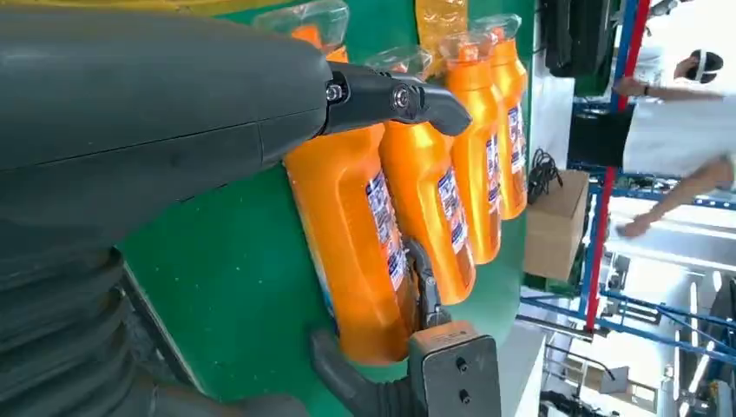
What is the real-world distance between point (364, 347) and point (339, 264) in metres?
0.085

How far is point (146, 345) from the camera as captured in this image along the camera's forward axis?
21.5 centimetres

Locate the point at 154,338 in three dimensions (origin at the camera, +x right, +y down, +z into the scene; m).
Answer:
(-0.130, 0.075, 0.218)

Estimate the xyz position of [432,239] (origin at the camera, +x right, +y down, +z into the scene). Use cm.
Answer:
(5.4, 2.6, 34.7)

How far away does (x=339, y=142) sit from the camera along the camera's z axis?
244mm

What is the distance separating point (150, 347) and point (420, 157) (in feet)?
0.761

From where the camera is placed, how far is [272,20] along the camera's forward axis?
0.754 ft

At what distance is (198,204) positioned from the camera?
0.224m

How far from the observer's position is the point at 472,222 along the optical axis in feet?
1.544

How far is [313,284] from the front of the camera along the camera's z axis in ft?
1.079

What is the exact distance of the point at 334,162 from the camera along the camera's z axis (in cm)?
24.8

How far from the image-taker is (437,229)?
345mm

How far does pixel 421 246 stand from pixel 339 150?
139 millimetres

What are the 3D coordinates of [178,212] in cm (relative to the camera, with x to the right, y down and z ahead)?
(-11.4, 0.1, 21.5)

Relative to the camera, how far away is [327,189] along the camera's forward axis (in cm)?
25.7
